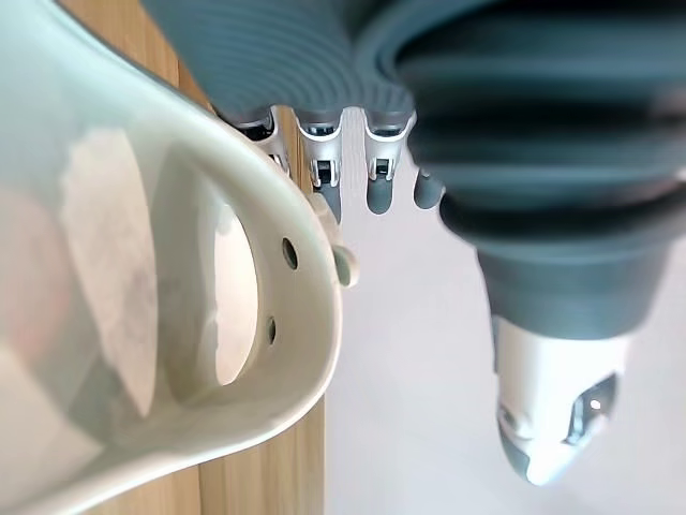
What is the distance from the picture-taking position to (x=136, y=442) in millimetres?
93

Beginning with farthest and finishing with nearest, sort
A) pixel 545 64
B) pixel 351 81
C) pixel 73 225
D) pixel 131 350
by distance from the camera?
pixel 131 350 → pixel 73 225 → pixel 351 81 → pixel 545 64

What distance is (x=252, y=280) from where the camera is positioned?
12.4cm

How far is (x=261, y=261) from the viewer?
11.9 cm

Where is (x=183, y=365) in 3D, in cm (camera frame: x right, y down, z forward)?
(-5.7, 3.3, 11.0)

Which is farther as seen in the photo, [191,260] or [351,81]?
[191,260]

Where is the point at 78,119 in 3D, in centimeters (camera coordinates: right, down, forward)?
(-6.7, -3.6, 8.0)

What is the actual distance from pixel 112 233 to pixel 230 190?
0.038 metres

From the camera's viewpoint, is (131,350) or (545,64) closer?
(545,64)

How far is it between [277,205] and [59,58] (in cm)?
5.7

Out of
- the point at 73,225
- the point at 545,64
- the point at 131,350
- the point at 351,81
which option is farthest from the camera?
the point at 131,350

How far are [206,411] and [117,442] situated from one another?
2.4cm

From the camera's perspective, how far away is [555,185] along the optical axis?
43 millimetres

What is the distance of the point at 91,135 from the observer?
83mm

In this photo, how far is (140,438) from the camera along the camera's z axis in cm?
9.5

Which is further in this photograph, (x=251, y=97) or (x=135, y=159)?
(x=135, y=159)

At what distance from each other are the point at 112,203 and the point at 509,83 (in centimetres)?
10.6

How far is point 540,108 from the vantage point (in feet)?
0.133

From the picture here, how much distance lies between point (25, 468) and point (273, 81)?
11.0 cm

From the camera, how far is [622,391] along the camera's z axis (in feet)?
0.965

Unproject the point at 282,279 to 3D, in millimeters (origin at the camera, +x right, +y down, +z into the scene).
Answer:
(-24, 4, 112)

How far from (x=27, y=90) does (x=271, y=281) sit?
0.254 feet

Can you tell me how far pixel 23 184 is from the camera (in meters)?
0.067
